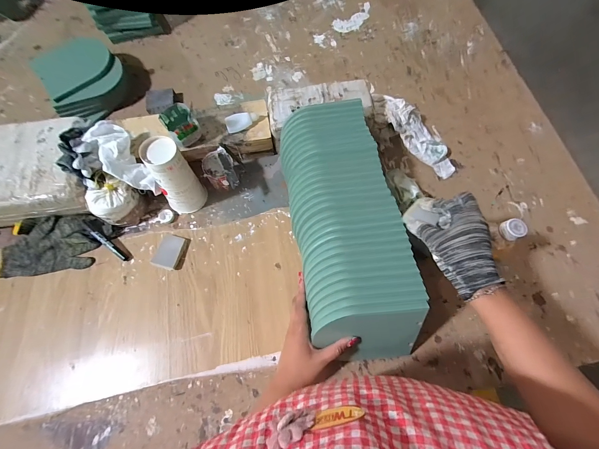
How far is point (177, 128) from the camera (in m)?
0.542
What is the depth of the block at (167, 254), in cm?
56.2
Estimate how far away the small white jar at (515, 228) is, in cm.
41.6
